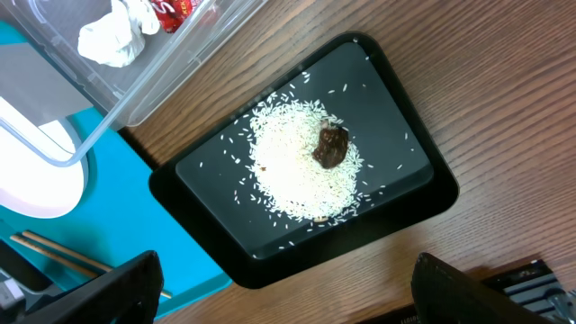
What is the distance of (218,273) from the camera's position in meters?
0.413

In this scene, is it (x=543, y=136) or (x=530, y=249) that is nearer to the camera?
(x=543, y=136)

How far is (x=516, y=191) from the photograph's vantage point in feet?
0.962

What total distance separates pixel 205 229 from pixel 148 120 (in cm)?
14.4

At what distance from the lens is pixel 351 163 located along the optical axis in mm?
307

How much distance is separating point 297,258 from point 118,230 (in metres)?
0.257

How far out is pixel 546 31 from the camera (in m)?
0.233

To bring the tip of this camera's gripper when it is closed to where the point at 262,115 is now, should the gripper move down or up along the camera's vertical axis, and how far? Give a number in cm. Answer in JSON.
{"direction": "up", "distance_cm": 8.1}

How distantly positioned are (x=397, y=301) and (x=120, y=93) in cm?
41.0

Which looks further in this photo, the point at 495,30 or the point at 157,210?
the point at 157,210

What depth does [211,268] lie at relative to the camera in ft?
1.353

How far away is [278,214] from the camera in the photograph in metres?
0.352

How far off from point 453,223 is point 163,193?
1.065 feet

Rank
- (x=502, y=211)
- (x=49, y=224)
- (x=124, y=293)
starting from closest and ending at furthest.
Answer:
(x=124, y=293), (x=502, y=211), (x=49, y=224)

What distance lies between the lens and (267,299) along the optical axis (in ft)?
1.398

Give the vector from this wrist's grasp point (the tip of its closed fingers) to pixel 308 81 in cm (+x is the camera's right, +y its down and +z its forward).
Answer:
(2.2, -11.1, 18.4)

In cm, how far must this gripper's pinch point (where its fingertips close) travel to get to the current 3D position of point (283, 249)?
29.1

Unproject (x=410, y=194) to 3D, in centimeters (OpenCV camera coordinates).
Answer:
(13.3, 3.6, 30.9)

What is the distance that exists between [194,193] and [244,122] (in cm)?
11.6

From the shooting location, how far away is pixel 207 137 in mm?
323

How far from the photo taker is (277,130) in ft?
1.002

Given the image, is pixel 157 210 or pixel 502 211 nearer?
pixel 502 211

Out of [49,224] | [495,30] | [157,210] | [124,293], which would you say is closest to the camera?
[124,293]

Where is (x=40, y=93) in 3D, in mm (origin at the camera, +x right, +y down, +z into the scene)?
(-223, -62, 263)

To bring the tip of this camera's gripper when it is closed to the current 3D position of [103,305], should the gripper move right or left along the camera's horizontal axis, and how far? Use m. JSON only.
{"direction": "left", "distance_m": 0.042}

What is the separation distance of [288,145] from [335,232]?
0.120 m

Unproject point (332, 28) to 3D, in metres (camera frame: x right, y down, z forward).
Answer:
(0.042, -0.118, 0.258)
